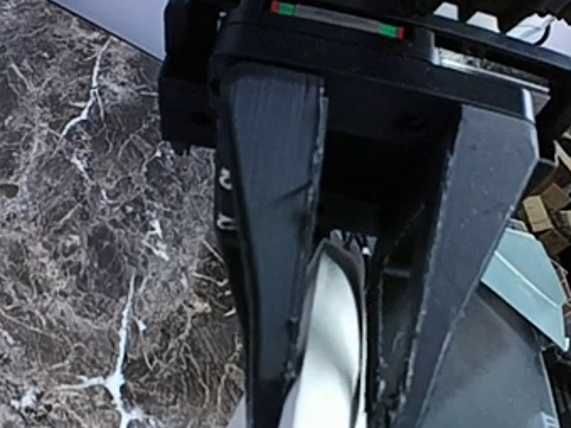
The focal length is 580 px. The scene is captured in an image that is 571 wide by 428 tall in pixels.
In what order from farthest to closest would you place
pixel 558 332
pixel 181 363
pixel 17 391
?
1. pixel 558 332
2. pixel 181 363
3. pixel 17 391

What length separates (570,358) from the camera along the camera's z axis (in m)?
0.803

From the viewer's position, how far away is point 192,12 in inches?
5.05

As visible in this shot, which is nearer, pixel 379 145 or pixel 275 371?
pixel 275 371

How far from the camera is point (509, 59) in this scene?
131 millimetres

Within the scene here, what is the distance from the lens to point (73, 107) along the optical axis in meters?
0.534

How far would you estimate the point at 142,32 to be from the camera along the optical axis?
27.56 inches

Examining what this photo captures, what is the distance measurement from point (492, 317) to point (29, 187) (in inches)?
24.58

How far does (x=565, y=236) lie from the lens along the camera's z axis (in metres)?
3.376

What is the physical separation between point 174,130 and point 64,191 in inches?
13.39

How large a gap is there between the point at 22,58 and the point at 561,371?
2.757ft

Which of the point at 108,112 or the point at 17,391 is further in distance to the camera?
the point at 108,112

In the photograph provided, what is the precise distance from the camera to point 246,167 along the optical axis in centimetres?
11.0

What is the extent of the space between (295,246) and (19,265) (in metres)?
0.351

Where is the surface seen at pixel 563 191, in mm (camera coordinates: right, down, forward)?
(1830, -177, 3524)

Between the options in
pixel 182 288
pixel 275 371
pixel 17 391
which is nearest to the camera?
pixel 275 371

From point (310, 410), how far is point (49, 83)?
52.1cm

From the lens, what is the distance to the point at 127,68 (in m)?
0.625

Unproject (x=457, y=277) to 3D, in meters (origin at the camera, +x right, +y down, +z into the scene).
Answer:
(0.034, 0.012, 0.111)

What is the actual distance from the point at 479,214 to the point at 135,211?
426mm

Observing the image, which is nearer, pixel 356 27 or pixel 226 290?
pixel 356 27

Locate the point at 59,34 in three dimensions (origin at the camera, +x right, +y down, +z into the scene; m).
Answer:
(-0.249, -0.202, 0.590)

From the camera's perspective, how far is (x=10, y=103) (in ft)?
1.598
